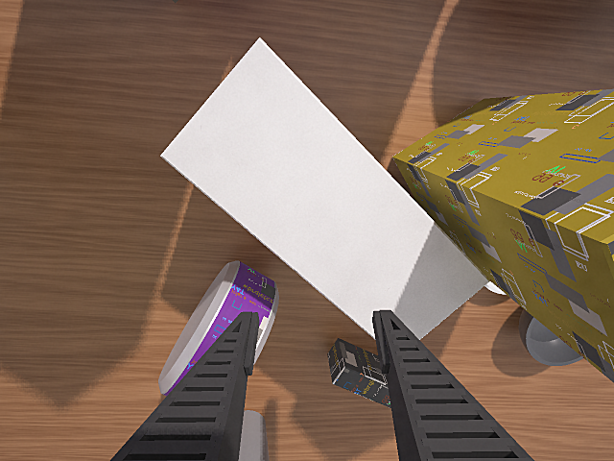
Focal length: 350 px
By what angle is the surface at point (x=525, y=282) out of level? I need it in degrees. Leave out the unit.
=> 90
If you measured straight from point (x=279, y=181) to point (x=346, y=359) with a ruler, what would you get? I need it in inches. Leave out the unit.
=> 6.3
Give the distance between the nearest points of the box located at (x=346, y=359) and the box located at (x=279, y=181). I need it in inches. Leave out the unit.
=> 2.0
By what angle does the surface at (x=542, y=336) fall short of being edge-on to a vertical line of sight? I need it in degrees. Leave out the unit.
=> 89
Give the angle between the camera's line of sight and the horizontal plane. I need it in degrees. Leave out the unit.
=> 71
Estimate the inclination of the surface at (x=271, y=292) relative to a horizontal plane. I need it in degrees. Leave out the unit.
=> 83
